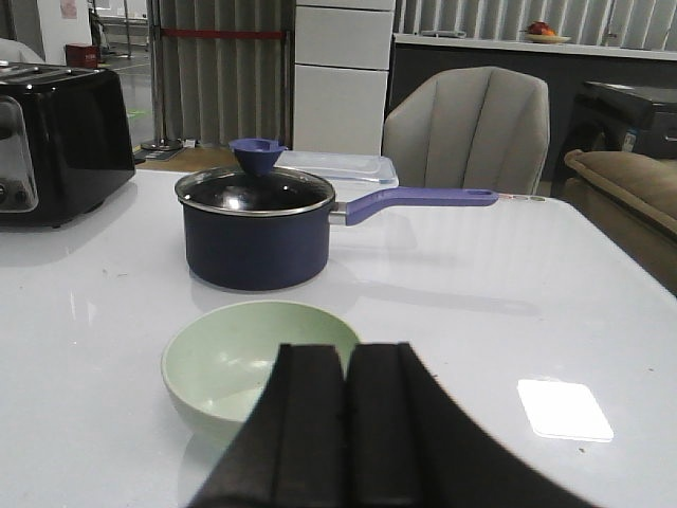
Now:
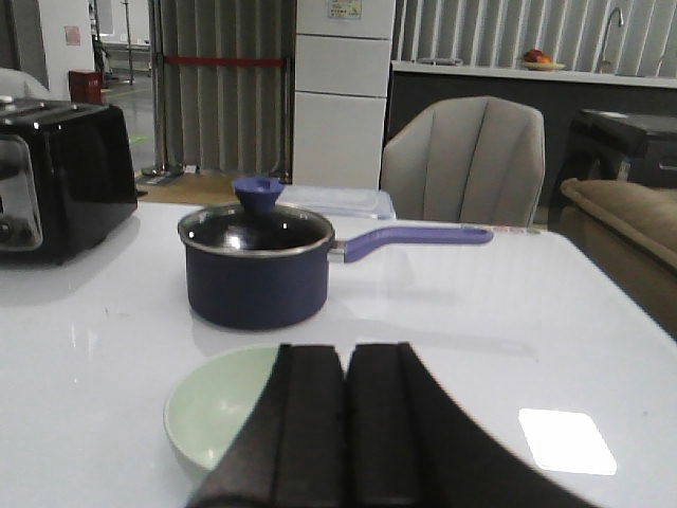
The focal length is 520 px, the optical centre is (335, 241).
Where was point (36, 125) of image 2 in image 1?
[29, 86]
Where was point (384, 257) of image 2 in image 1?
[386, 222]
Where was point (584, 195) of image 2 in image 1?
[588, 166]
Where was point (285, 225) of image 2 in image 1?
[285, 187]
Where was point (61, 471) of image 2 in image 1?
[59, 423]
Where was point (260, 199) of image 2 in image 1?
[260, 160]
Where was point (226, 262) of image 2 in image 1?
[225, 221]
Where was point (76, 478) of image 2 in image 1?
[74, 430]
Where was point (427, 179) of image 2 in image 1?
[430, 150]
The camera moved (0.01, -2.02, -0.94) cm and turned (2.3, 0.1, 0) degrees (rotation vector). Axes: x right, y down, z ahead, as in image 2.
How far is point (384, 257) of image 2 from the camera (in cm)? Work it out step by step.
In image 1: (386, 222)
Lens distortion: small
Without the rotation = (386, 222) rotated by (-2.3, -0.1, 0) degrees = (385, 243)
Parallax in y = 243 - 257 = -14 px
Pixels from centre = 243 - 241 = 2 px
Depth = (focal length × move down - pixels from centre × move ahead) / parallax = (520 × (-2.02) - 2 × (-0.94)) / (-14) = (-1050.4 - (-1.88)) / (-14) = -1048.52 / (-14) = 74.9 cm
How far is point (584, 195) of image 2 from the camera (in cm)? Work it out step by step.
In image 1: (588, 166)
Lens distortion: small
Without the rotation = (588, 166) rotated by (-2.3, -0.1, 0) degrees = (586, 187)
Parallax in y = 187 - 195 = -8 px, too small to triangulate
Estimated depth ≈ 164.1 cm
